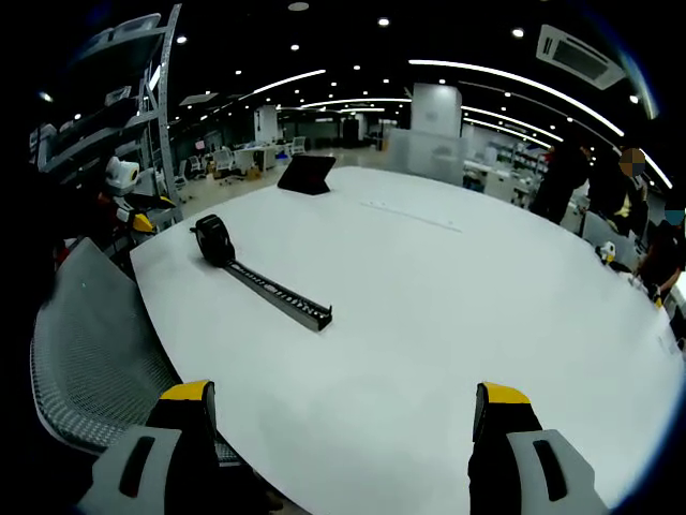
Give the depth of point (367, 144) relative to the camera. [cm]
499.5 cm.
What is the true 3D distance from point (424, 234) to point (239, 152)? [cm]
425.0 cm.
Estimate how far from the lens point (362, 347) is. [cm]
23.0 cm.
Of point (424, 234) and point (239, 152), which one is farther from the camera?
Point (239, 152).
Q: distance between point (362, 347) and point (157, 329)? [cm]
27.3 cm.
